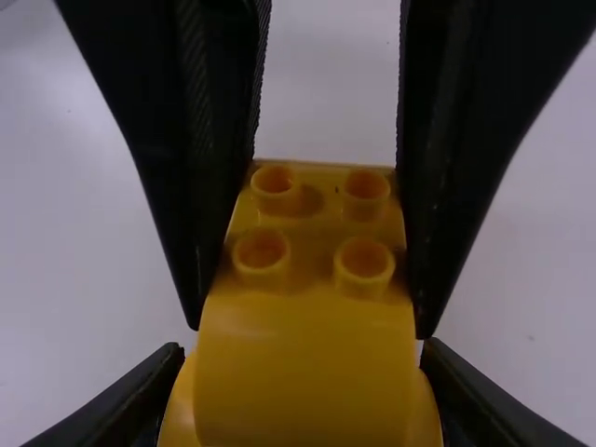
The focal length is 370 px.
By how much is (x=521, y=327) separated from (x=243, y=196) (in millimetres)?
100

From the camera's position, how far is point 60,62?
0.23 m

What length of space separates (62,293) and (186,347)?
1.97 inches

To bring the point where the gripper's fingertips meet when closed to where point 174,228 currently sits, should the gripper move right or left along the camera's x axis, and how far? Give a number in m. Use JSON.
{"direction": "left", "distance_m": 0.018}

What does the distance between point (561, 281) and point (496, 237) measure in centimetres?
2.5

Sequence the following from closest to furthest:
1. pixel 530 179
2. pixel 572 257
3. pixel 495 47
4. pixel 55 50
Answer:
1. pixel 495 47
2. pixel 572 257
3. pixel 530 179
4. pixel 55 50

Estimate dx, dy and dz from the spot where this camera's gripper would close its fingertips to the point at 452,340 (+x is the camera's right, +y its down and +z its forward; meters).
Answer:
(0.047, 0.000, 0.018)

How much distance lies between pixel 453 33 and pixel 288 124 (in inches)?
5.83

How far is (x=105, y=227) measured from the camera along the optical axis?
0.14 metres

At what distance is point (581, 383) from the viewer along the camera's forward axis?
105mm

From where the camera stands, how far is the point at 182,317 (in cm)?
11.8

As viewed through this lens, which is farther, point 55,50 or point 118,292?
point 55,50

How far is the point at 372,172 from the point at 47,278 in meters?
0.12

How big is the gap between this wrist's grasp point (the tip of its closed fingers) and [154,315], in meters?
0.05

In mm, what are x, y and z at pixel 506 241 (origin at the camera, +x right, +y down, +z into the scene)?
(78, 5, 137)

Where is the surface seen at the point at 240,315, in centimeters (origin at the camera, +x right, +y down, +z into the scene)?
(-0.9, 1.4, 5.7)

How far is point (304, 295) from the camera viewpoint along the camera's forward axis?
2.32 inches

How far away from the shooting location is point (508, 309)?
119 millimetres

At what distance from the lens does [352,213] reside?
65mm

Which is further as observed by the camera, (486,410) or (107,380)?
(107,380)

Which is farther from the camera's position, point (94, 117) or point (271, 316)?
point (94, 117)

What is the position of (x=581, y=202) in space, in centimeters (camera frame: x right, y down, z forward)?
(11.7, -1.1, 15.0)

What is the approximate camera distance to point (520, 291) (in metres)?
0.12

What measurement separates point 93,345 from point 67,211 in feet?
0.21

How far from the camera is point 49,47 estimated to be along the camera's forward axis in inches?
9.37

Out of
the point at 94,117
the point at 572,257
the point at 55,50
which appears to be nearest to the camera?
the point at 572,257

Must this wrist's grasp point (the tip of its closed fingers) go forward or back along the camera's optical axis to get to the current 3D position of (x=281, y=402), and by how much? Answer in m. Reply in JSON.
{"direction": "back", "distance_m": 0.040}
